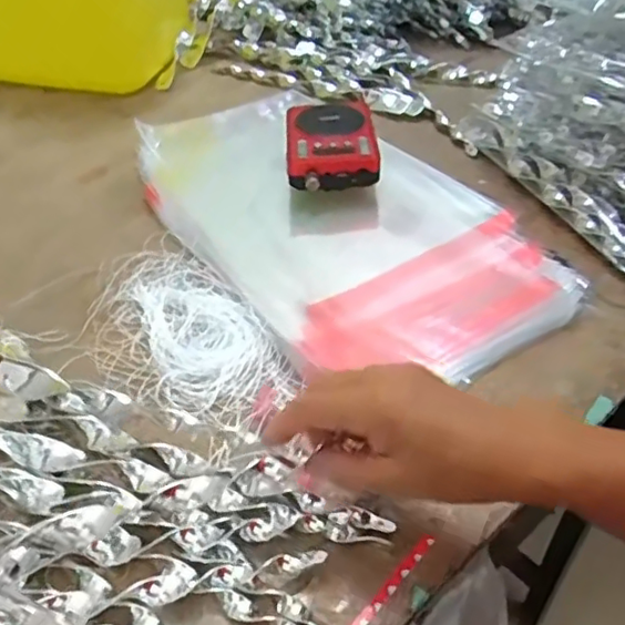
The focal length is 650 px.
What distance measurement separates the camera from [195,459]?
43.0 cm

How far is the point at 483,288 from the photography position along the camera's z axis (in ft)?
1.763

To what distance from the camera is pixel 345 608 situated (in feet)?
1.211

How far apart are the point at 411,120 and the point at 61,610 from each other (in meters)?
0.636

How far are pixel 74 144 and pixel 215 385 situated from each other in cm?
44.8

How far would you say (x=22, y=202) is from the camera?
27.49 inches

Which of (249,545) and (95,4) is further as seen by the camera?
(95,4)

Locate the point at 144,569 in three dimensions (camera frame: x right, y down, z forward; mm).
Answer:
(-98, 150, 382)

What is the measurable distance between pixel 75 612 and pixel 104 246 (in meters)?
0.358

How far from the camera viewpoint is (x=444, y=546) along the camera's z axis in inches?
15.45

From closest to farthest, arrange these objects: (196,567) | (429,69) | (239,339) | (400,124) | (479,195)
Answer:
(196,567), (239,339), (479,195), (400,124), (429,69)

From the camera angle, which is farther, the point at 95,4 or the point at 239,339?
the point at 95,4

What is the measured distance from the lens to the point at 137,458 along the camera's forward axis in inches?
17.00

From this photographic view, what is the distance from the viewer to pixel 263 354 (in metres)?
0.507

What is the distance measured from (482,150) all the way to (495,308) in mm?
265

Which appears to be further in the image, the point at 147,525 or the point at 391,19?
the point at 391,19

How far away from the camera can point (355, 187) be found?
2.157 feet

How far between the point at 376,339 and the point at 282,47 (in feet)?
1.965

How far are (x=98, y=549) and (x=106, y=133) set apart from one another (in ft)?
1.866

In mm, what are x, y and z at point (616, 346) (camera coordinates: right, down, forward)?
(237, 26, 511)

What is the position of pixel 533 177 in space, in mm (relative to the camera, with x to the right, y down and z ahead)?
(223, -136, 661)

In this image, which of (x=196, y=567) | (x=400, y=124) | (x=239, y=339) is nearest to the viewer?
(x=196, y=567)

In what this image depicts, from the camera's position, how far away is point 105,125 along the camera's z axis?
2.713ft
